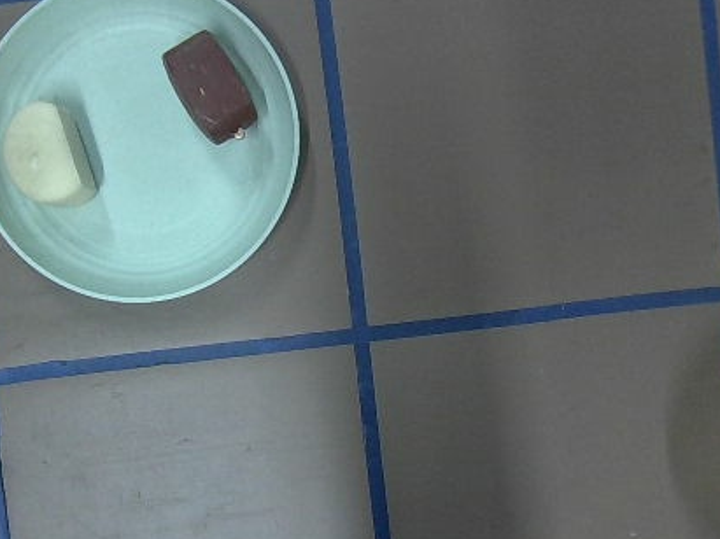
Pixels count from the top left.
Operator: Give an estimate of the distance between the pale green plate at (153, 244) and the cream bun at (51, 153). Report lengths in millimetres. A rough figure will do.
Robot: 82 millimeters.
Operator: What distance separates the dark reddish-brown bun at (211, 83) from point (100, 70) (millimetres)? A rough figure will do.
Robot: 87 millimeters.
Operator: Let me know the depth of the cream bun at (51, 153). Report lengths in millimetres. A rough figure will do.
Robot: 468 millimeters.
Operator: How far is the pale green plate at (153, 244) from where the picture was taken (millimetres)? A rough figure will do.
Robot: 506 millimeters.
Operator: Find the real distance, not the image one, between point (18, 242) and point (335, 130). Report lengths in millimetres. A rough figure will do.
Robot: 209 millimeters.
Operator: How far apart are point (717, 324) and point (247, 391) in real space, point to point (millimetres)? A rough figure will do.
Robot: 304 millimeters.
